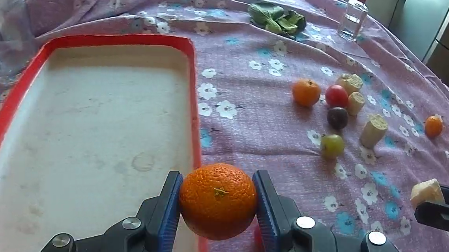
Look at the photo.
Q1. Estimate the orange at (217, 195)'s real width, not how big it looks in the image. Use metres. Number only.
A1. 0.035

